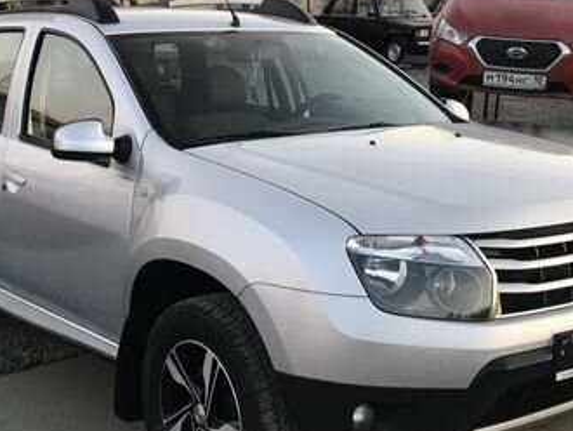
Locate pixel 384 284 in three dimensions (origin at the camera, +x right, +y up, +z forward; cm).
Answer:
(29, -20, 286)

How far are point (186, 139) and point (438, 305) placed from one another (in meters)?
1.21

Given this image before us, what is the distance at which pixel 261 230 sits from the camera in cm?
301

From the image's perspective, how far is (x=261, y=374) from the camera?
119 inches

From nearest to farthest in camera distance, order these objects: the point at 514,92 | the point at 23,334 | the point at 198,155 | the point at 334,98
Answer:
the point at 198,155, the point at 334,98, the point at 23,334, the point at 514,92

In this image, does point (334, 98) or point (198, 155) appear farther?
point (334, 98)

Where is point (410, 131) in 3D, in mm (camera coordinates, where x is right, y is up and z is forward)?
(512, 348, 3953)

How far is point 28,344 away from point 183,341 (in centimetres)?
203

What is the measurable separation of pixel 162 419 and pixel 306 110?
142cm

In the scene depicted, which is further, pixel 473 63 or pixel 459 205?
pixel 473 63

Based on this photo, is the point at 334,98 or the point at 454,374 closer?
the point at 454,374

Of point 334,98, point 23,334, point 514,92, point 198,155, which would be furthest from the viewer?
point 514,92

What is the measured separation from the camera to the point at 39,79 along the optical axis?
419 cm

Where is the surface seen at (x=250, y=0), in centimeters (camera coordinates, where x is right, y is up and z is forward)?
(-19, 115, 512)

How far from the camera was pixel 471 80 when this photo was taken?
351 inches

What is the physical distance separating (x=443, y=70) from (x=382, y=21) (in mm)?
11284

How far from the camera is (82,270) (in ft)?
12.4

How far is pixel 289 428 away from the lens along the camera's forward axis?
304 cm

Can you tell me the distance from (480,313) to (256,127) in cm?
132

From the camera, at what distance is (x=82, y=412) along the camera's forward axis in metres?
4.27

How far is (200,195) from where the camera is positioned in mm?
3252

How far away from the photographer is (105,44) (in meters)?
3.88

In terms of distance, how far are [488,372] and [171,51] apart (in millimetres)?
1927
